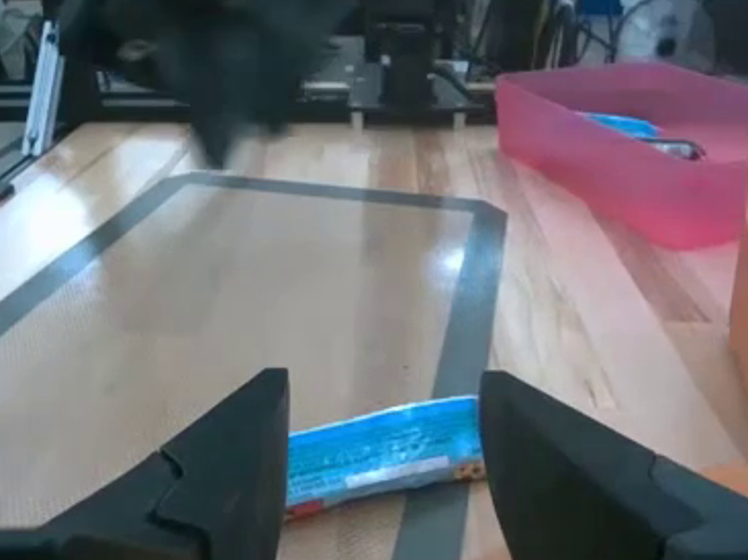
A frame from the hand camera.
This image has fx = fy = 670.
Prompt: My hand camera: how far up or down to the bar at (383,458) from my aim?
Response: Down 10.9 centimetres.

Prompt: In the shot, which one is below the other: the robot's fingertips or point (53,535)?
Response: Point (53,535).

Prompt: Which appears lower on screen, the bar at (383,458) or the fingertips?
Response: The bar at (383,458).

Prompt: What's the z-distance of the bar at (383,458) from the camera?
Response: Roughly 27.2 centimetres.

